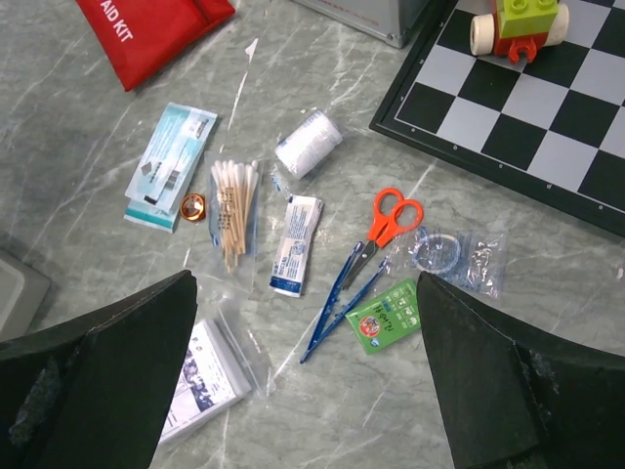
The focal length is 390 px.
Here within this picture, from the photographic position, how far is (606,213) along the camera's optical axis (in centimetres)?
26.1

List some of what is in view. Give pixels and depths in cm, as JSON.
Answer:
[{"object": "blue plastic tweezers", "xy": [337, 319], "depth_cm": 30.6}, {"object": "white ointment sachet", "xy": [296, 244], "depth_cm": 32.0}, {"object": "teal-and-white flat packet", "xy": [172, 161], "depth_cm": 36.3}, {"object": "orange-handled scissors", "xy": [386, 225], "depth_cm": 31.1}, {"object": "white gauze roll", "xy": [308, 144], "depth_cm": 31.3}, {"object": "small green sachet", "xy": [386, 319], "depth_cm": 28.5}]

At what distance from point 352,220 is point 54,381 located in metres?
0.265

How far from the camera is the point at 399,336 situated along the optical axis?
281 millimetres

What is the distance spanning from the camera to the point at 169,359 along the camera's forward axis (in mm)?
122

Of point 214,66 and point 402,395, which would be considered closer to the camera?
point 402,395

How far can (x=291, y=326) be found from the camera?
12.48 inches

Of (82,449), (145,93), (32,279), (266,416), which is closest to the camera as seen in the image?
(82,449)

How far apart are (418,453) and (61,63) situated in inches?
20.93

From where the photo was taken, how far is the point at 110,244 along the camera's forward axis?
372mm

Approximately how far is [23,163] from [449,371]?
48.9cm

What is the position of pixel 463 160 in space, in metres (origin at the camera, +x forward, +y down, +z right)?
(0.291, -0.055, 0.109)

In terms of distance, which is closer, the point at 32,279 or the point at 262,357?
the point at 262,357

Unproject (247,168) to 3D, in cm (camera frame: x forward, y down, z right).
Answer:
(34.0, -5.7, -6.4)

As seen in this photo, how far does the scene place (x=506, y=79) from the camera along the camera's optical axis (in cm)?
29.2

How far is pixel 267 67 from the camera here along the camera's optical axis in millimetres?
368

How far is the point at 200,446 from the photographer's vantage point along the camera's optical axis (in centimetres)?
31.6

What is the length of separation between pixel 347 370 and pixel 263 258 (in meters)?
0.116
